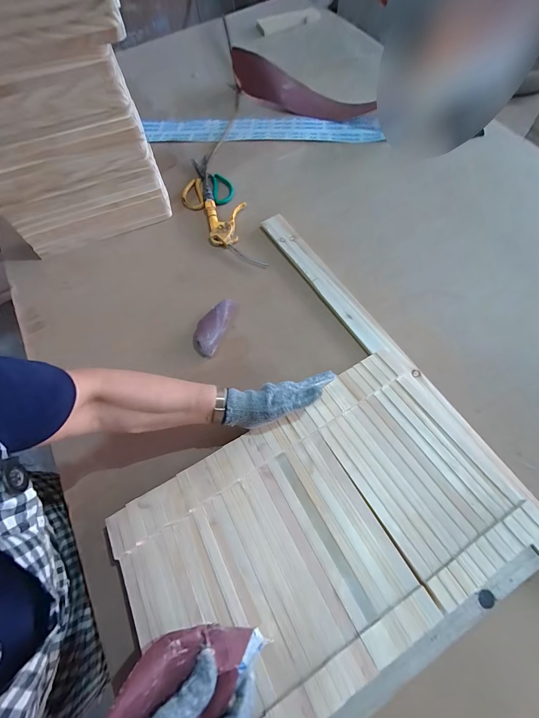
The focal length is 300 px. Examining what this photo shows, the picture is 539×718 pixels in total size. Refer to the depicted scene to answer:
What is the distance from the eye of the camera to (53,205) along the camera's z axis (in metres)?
0.590

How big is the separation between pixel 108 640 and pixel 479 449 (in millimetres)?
637

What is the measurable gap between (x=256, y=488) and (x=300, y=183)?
28.80 inches

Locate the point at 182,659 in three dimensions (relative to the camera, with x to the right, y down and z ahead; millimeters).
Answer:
(-87, 301, 302)

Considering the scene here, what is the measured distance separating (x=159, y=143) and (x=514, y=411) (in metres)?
1.054

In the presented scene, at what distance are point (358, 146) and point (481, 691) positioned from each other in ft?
3.603

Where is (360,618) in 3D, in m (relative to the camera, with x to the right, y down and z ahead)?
(0.104, 0.297, 0.345)

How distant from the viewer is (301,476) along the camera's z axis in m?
0.431

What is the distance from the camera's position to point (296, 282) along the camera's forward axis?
2.018 ft

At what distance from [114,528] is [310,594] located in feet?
0.880

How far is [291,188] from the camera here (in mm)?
770

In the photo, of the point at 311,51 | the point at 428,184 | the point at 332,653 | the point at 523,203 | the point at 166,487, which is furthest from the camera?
the point at 311,51

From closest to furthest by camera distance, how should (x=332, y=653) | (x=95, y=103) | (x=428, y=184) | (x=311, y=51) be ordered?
(x=332, y=653) < (x=95, y=103) < (x=428, y=184) < (x=311, y=51)

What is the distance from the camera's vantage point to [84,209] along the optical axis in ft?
2.044

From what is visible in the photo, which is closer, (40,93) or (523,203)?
(40,93)

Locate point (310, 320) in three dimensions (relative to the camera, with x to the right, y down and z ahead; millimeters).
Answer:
(78, -74, 575)

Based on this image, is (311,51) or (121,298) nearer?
(121,298)

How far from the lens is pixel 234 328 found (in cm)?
60.1

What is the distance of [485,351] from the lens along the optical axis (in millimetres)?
547

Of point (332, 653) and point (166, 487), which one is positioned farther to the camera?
point (166, 487)

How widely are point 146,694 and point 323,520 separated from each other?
244mm

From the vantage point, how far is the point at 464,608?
0.389 metres

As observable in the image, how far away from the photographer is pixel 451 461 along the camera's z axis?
42.0 centimetres
